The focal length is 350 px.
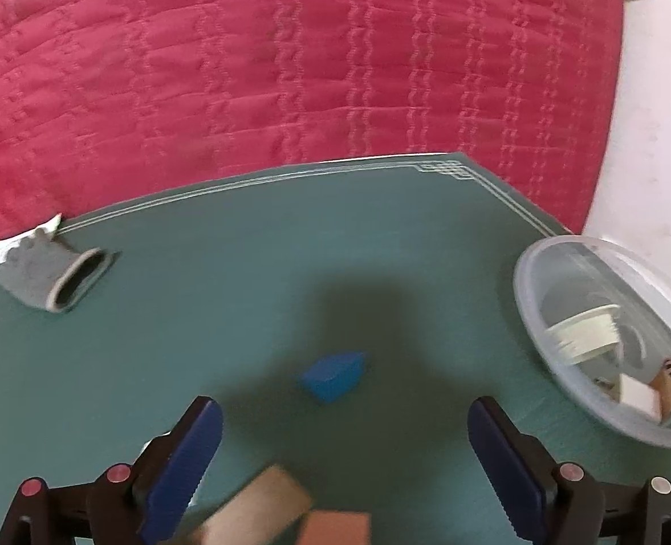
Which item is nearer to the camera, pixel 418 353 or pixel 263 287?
pixel 418 353

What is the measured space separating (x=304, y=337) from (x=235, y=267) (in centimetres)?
10.4

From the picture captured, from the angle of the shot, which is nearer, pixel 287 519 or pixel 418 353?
pixel 287 519

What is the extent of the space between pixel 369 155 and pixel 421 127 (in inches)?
3.89

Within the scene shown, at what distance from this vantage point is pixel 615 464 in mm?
139

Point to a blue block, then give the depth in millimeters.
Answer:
(334, 377), 183 millimeters

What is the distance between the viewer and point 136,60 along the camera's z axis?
340 mm

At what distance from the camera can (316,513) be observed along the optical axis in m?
0.140

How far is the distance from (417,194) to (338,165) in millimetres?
135

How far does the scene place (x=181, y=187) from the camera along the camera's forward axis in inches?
17.57

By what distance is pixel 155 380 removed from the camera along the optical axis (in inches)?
8.00

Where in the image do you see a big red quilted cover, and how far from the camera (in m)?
(231, 45), 0.375 m

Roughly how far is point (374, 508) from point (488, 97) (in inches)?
24.25

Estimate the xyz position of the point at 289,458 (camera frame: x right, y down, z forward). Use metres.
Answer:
(-0.025, 0.097, 0.165)

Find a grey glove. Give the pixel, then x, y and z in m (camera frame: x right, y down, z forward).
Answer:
(52,270), at (-0.296, -0.010, 0.279)

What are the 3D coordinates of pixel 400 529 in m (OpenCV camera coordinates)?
(0.030, 0.122, 0.133)

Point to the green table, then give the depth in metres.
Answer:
[231, 301], 0.264 metres

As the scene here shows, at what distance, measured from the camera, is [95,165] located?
39.0cm

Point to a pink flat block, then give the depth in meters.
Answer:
(334, 538), 0.130 meters

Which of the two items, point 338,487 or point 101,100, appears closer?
point 338,487

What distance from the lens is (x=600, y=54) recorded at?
1.621 ft

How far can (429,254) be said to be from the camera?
0.311 meters

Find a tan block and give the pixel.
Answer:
(257, 527)
